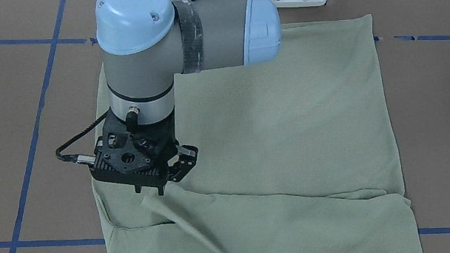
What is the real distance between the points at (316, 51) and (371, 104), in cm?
15.5
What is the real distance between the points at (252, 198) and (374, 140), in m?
0.239
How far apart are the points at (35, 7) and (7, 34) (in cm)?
7.8
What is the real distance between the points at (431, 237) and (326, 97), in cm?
31.4
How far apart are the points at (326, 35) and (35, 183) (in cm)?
58.9
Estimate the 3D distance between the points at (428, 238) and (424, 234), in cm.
1.0
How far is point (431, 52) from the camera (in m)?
1.008
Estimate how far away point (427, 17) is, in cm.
104.1
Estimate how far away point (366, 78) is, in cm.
96.4
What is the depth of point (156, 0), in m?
0.508
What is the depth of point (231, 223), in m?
0.827
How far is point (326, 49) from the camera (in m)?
0.994
